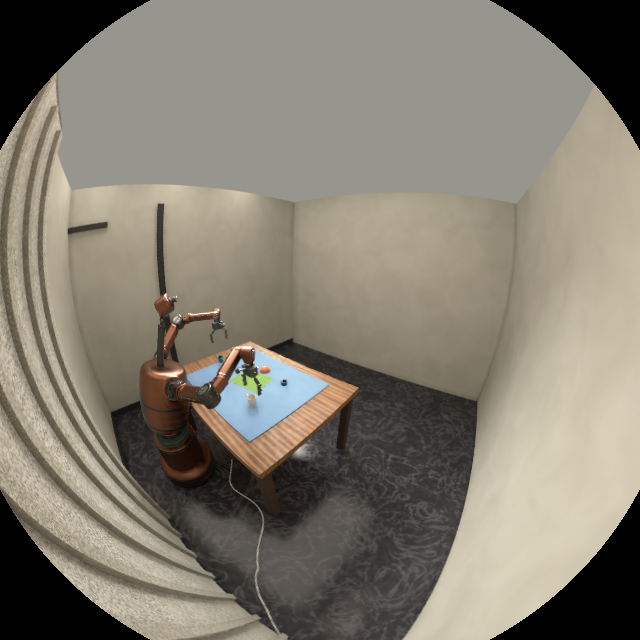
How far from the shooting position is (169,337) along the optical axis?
57.81 inches

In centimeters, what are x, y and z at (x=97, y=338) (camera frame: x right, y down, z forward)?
(-247.3, 20.6, 151.5)

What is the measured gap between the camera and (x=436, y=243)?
2.386 metres

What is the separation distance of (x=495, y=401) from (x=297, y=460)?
206.0 cm

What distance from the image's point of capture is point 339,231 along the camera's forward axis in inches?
125.16

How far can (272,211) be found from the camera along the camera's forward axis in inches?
126.43

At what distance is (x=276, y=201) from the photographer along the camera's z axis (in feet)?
10.547

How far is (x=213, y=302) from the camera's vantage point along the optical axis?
277.8 centimetres

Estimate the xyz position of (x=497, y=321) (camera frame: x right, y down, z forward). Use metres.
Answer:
(2.224, 0.019, 2.104)

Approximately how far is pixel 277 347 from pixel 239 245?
6.519 ft

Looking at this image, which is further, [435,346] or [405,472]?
[435,346]

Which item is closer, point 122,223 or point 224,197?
point 122,223

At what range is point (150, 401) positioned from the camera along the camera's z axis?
103.6 centimetres

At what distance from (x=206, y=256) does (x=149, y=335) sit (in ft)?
4.123

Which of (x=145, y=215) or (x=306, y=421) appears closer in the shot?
(x=306, y=421)

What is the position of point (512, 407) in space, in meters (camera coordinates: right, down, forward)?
(1.495, 0.680, 1.129)

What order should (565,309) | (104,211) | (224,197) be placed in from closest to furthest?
(565,309) < (104,211) < (224,197)

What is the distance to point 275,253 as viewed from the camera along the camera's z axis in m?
3.500

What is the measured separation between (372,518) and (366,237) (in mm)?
3264

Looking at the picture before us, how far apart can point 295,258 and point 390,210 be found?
1.894 meters

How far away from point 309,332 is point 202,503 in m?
3.251

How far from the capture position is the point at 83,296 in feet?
4.305

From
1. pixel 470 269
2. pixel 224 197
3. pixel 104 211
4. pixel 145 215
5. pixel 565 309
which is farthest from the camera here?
pixel 224 197
